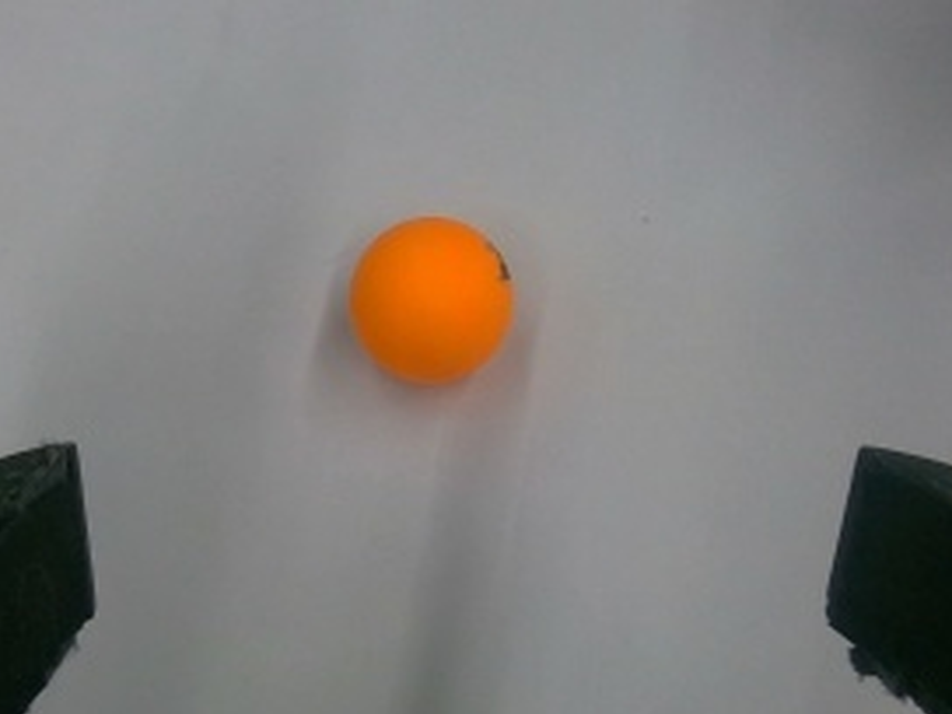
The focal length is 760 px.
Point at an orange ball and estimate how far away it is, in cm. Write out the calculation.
Position in the image: (432, 285)
Endpoints: (432, 218), (432, 383)
Apparent size = 383 - 218 = 165 px
True size ≈ 3.9 cm
Distance = focal length * true size / apparent size = 760 * 3.9 / 165 = 18.0 cm
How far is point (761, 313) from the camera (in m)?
0.204
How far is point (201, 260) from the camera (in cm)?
23.1
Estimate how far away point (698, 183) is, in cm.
21.7
